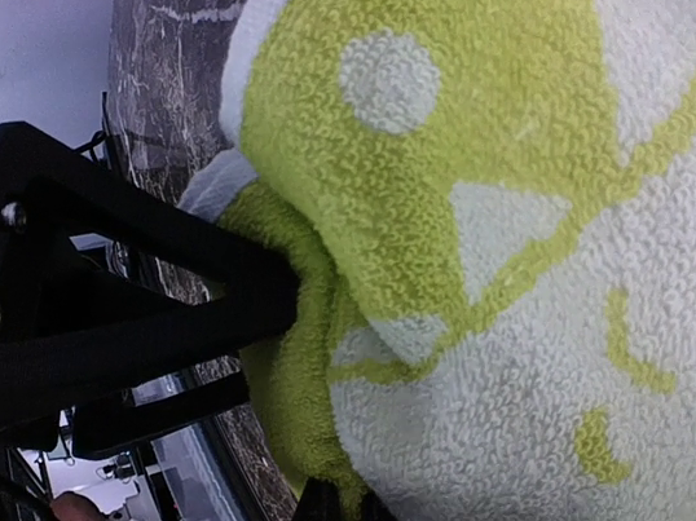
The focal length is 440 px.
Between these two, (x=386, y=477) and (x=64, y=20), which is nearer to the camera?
(x=386, y=477)

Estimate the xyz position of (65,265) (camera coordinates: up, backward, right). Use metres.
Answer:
(-0.001, -0.123, -0.091)

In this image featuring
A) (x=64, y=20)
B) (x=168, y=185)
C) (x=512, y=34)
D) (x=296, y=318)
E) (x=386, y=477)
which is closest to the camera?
(x=512, y=34)

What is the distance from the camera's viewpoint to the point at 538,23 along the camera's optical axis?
0.160 ft

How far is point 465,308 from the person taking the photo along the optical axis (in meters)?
0.065

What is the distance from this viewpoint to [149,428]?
0.390ft

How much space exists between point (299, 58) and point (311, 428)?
0.073 meters

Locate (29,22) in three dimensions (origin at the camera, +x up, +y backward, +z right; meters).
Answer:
(0.303, -0.405, -0.404)

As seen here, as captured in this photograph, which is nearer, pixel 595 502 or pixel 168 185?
pixel 595 502

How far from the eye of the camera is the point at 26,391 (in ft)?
0.203

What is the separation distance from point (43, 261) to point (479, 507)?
0.098 metres

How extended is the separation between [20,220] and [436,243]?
3.32 inches

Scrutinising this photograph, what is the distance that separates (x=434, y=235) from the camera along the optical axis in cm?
6.7

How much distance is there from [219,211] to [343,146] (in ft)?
0.159

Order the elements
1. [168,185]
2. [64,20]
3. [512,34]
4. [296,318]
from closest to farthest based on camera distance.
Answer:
[512,34] → [296,318] → [168,185] → [64,20]

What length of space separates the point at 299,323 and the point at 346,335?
13mm

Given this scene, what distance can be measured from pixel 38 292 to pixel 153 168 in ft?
0.730

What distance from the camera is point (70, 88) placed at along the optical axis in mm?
500

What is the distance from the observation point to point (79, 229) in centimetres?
9.3

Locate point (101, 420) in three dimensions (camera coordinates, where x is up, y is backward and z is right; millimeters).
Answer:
(-49, -117, -76)

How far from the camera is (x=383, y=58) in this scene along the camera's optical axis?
0.064m

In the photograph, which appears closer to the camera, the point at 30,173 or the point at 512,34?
the point at 512,34

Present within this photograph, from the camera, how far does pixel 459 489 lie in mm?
65
